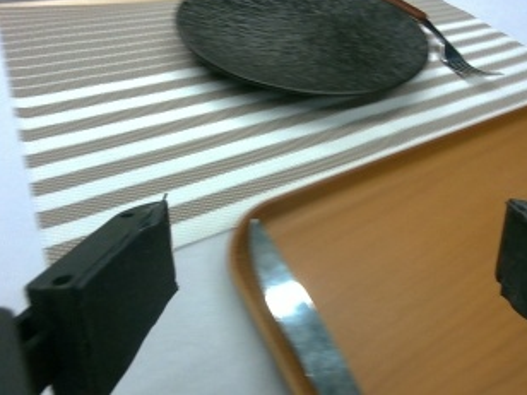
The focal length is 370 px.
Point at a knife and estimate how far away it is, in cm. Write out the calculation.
Position in the image: (290, 305)
Edges: (277, 321), (312, 302)
Size in the image = √((312 - 277)² + (321 - 302)²) = 40 px
Actual size ≈ 1.7 cm
Depth = focal length · actual size / size in the image = 370 · 1.7 / 40 = 15.7 cm
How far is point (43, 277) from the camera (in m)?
0.06
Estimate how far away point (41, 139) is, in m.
0.21
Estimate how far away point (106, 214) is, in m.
0.18
